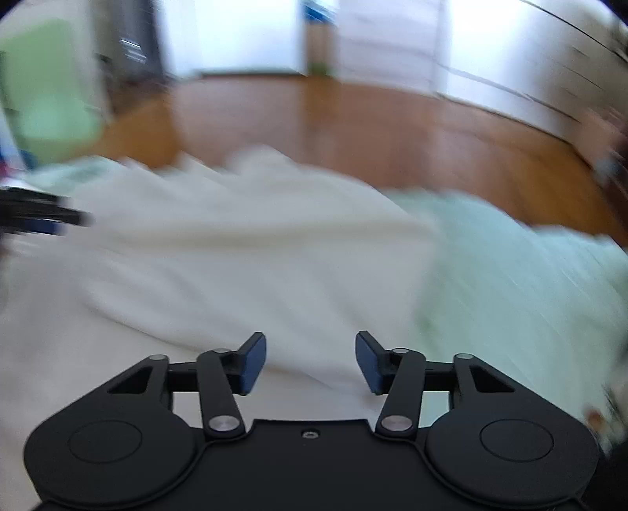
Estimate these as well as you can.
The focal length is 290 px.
> Where in the image can you see a green bedsheet?
column 530, row 283
